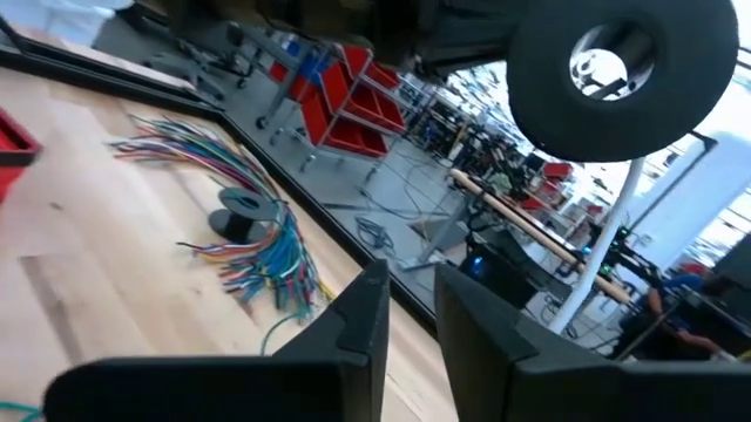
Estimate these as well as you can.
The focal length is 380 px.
If the robot turned its wrist camera as little as possible so that the black two-flanged spool at pixel column 582, row 128 just slipped out of view, would it turn right or left?
Left

If you index the photo as a matrix with rows counted from the top, does the black two-flanged spool at pixel column 582, row 128 sit in a later row than the small black spool at pixel column 232, row 222?
No

Which half of the picture would contain the black two-flanged spool at pixel column 582, row 128, right or left, after a flip that keeps the top and bottom edges where they are?
Left

Dragging both straight at the camera, does the black two-flanged spool at pixel column 582, row 128 reach it after the small black spool at pixel column 232, row 222?
No

